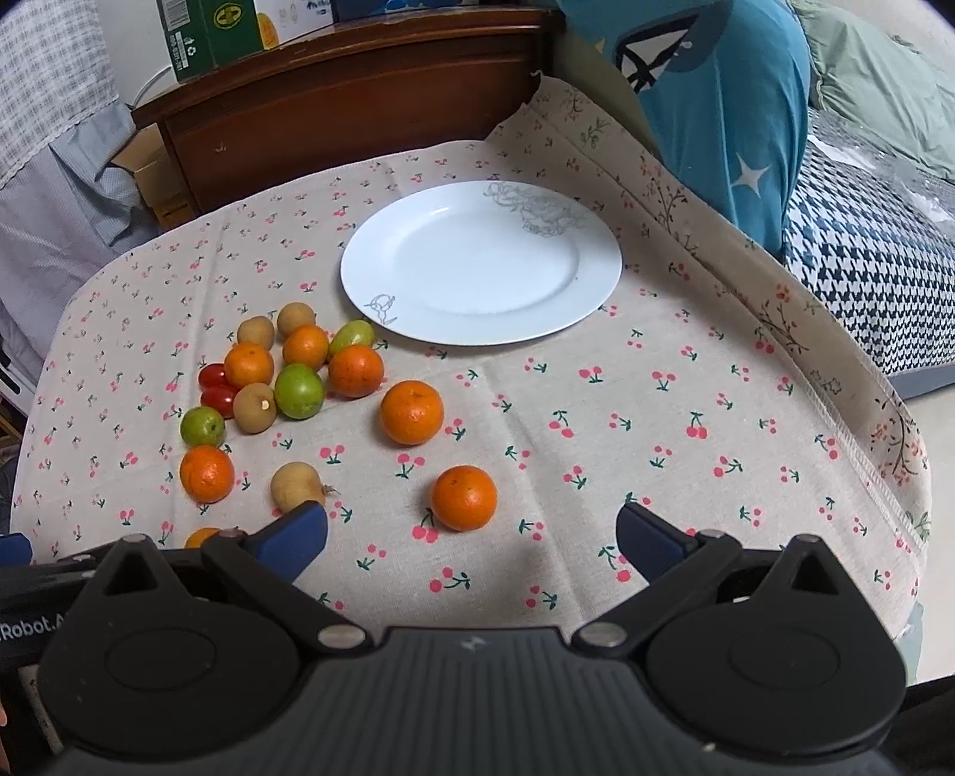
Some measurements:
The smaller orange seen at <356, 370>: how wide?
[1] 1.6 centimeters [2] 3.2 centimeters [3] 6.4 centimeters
2

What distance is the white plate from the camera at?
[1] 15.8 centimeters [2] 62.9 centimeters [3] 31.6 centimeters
3

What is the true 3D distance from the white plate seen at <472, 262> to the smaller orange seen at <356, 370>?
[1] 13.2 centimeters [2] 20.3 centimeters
1

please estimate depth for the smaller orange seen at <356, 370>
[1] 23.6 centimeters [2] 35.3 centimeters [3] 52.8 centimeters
1

